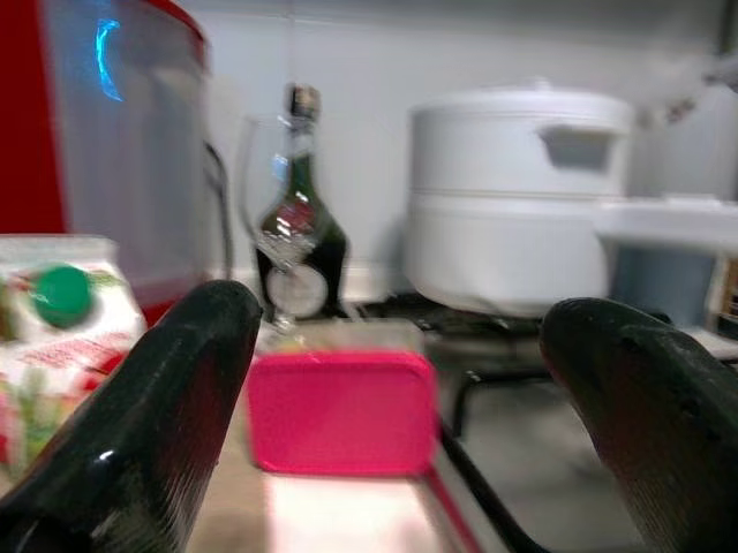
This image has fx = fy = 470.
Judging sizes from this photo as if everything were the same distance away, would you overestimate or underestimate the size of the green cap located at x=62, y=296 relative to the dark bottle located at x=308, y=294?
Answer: overestimate
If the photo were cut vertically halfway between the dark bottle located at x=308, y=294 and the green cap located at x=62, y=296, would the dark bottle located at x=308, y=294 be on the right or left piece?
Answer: right
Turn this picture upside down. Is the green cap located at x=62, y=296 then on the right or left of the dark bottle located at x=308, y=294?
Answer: right
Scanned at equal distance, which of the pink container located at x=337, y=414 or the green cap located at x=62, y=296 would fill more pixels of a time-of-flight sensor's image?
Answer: the pink container
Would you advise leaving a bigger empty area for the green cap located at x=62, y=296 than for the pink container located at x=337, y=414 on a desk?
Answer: no
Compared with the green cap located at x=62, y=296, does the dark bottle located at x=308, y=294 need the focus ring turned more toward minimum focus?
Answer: no
